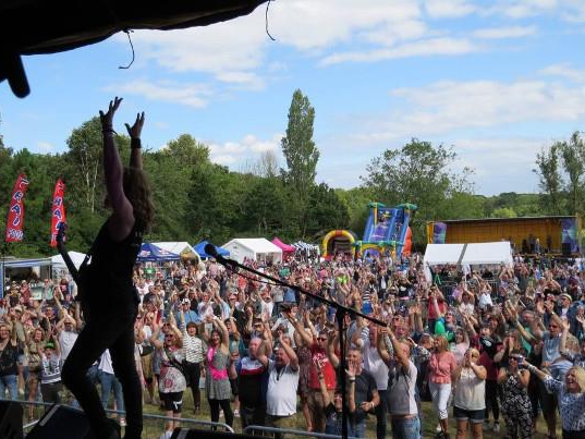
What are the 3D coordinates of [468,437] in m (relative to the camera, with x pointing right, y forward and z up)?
(2.17, 8.43, -2.68)

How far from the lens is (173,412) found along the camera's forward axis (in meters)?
8.45

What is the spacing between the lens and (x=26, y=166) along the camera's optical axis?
41504 mm

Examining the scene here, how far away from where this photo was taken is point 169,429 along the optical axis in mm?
5813

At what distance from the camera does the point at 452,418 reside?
9.32 metres

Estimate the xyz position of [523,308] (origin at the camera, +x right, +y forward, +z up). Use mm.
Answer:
(3557, 10527, -1376)

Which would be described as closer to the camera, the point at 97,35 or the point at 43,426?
the point at 97,35

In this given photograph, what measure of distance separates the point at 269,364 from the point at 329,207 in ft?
178

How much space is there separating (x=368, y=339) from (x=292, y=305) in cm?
198

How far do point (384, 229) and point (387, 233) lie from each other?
412 millimetres

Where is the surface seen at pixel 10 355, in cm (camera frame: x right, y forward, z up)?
(-382, 932, -185)

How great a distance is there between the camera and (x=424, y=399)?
974 cm

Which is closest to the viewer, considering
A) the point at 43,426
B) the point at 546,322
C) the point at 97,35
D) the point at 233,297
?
the point at 97,35

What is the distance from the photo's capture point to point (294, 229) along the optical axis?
2292 inches

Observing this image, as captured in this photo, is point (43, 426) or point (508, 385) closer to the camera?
point (43, 426)

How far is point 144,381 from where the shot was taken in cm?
1035

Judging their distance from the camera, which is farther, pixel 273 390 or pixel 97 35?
pixel 273 390

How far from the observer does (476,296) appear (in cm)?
1495

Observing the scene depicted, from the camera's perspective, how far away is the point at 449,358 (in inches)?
303

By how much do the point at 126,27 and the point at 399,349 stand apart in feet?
17.3

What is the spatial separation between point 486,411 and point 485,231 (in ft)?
97.1

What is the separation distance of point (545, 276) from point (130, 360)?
15577 millimetres

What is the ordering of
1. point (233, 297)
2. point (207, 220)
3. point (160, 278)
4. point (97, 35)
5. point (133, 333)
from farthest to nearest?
point (207, 220) → point (160, 278) → point (233, 297) → point (133, 333) → point (97, 35)
